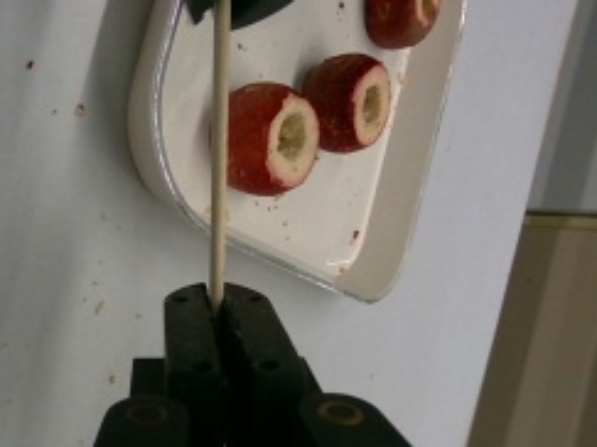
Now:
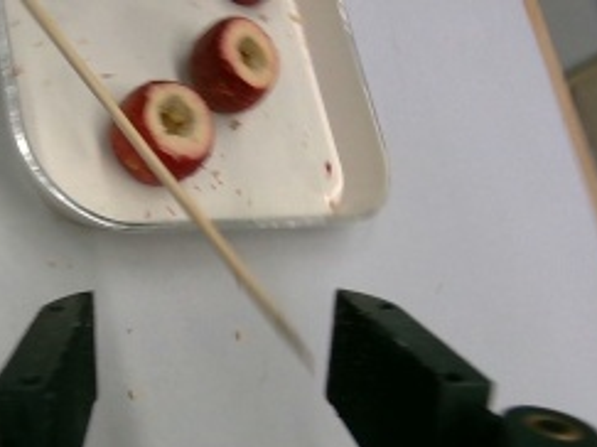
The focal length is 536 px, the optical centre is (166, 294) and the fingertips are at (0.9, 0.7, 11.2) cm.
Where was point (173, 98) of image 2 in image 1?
[296, 115]
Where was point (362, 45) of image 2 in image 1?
[438, 139]
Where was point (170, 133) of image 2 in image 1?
[278, 150]
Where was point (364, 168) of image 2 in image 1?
[383, 252]
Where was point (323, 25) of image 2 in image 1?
[417, 100]
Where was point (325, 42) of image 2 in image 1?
[412, 117]
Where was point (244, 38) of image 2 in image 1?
[374, 87]
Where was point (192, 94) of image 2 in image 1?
[314, 121]
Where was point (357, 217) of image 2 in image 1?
[360, 298]
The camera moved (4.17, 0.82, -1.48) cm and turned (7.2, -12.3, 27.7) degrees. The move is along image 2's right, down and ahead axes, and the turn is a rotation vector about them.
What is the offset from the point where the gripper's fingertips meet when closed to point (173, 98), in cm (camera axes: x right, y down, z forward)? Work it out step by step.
Same point in image 1: (296, 115)
Lens distortion: small
Corrected for the turn = (296, 115) rotated by (-7.2, 12.3, -27.7) degrees = (326, 109)
Parallax in x = 326 - 173 = 153 px
Pixels from centre = 326 - 166 = 160 px
Depth = (focal length * move right - pixels from centre * move ahead) / parallax = (536 * 4.17 - 160 * (-1.48)) / 153 = (2235.12 - (-236.8)) / 153 = 2471.92 / 153 = 16.2 cm
Right of the camera = (x - centre x) * depth / focal length = (173 - 166) * 16.2 / 536 = 0.2 cm
Down from the camera = (y - centre y) * depth / focal length = (98 - 294) * 16.2 / 536 = -5.9 cm
From the fingertips = (right, down, depth) - fingertips = (0.2, -5.9, 16.2) - (0.9, 0.7, 11.2) = (-0.7, -6.6, 5.0) cm
Between the fingers? no
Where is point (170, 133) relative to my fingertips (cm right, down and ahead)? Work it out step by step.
Same point in image 1: (278, 150)
Lens distortion: small
Corrected for the turn = (278, 150) rotated by (-7.2, 12.3, -27.7) degrees = (327, 148)
Parallax in x = 327 - 170 = 157 px
Pixels from centre = 327 - 166 = 161 px
Depth = (focal length * move right - pixels from centre * move ahead) / parallax = (536 * 4.17 - 161 * (-1.48)) / 157 = (2235.12 - (-238.28)) / 157 = 2473.4 / 157 = 15.8 cm
Right of the camera = (x - centre x) * depth / focal length = (170 - 166) * 15.8 / 536 = 0.1 cm
Down from the camera = (y - centre y) * depth / focal length = (133 - 294) * 15.8 / 536 = -4.7 cm
From the fingertips = (right, down, depth) - fingertips = (0.1, -4.7, 15.8) - (0.9, 0.7, 11.2) = (-0.8, -5.4, 4.6) cm
Between the fingers? no
